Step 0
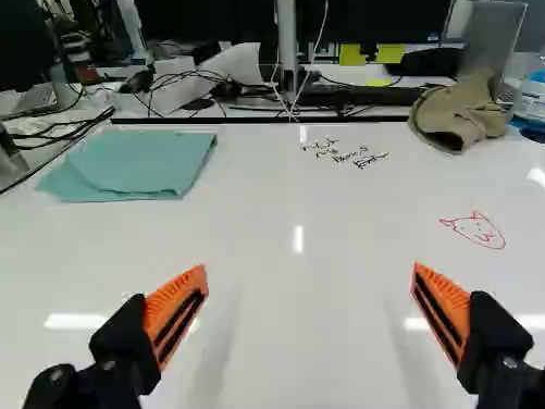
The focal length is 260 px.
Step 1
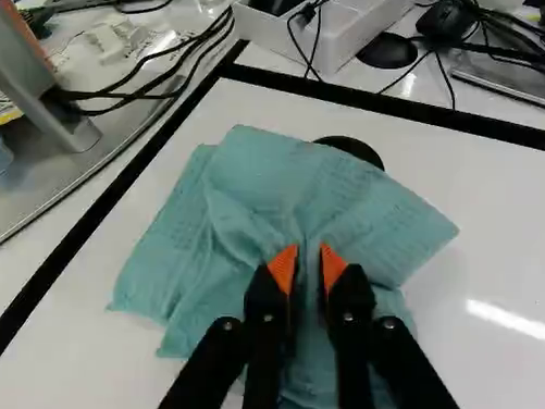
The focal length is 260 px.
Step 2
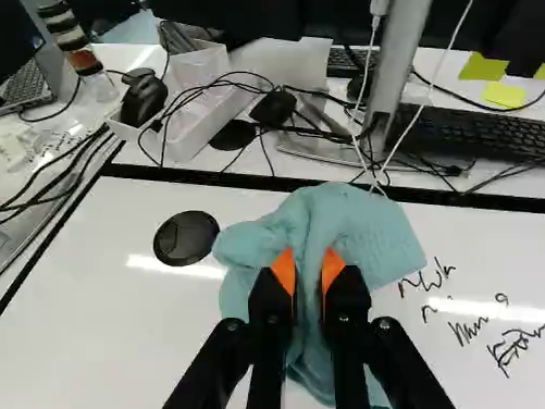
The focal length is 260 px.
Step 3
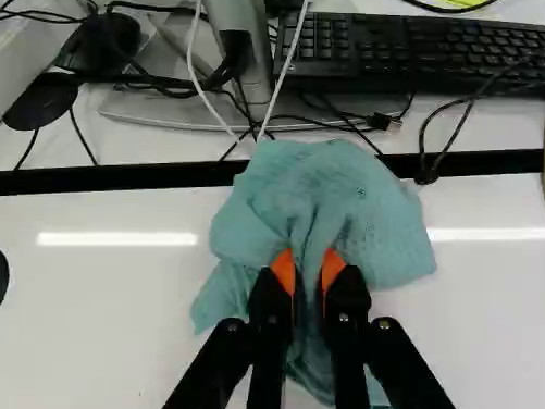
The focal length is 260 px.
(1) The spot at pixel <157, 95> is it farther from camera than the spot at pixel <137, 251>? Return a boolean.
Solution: true
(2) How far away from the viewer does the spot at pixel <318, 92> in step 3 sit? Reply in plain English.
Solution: 27.5 cm or so.
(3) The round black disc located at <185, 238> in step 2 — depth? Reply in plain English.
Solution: The depth is 37.7 cm.
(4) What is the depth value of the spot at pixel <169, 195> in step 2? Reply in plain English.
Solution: It's 43.2 cm away.
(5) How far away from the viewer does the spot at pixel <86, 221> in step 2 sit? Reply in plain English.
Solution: Looks like 41.5 cm.
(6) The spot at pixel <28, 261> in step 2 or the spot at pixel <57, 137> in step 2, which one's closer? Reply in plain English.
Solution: Closer: the spot at pixel <28, 261> in step 2
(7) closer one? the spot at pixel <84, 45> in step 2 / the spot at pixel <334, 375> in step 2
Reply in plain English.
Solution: The spot at pixel <334, 375> in step 2 is closer.
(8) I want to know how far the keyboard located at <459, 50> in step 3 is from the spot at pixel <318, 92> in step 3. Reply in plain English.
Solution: Roughly 16.3 cm in a straight line.
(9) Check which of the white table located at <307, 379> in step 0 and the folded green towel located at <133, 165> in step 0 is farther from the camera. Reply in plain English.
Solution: The folded green towel, it's more distant.
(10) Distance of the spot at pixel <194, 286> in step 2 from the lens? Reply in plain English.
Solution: Approximately 33.7 cm.
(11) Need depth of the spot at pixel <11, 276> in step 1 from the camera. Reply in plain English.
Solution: Roughly 28.6 cm from the viewpoint.
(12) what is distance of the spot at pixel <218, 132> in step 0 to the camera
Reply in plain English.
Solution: That's 61.8 cm.
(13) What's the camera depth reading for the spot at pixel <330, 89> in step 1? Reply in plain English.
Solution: Approximately 32.3 cm.
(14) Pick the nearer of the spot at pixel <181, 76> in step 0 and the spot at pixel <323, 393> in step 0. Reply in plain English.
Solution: It's the spot at pixel <323, 393> in step 0.
